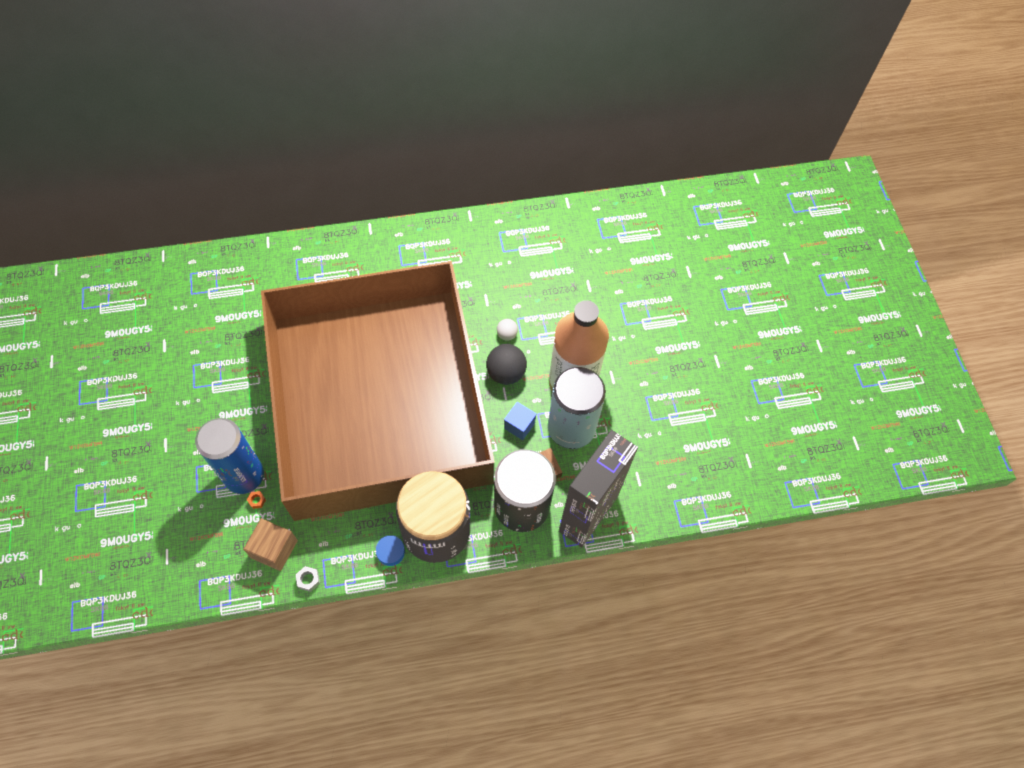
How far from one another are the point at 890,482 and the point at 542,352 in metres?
0.50

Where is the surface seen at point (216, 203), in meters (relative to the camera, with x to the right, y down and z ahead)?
(-0.470, -0.287, 1.416)

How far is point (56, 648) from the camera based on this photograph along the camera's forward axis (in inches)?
43.04

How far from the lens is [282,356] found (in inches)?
49.30

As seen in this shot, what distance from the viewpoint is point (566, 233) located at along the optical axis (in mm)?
1361

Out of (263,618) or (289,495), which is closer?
(289,495)

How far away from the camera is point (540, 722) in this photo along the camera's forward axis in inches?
72.96

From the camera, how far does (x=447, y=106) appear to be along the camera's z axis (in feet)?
4.32

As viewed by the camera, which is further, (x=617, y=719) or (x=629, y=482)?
(x=617, y=719)

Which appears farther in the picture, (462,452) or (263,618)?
(263,618)

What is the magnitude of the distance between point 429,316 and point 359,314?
101mm

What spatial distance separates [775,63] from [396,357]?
2.401ft

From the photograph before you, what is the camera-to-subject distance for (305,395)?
4.024ft

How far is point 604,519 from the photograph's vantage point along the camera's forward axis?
1.16m

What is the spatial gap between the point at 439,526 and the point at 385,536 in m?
0.13

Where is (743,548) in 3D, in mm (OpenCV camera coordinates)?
(528, 375, 2028)

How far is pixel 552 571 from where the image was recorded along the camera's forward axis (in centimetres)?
199.4
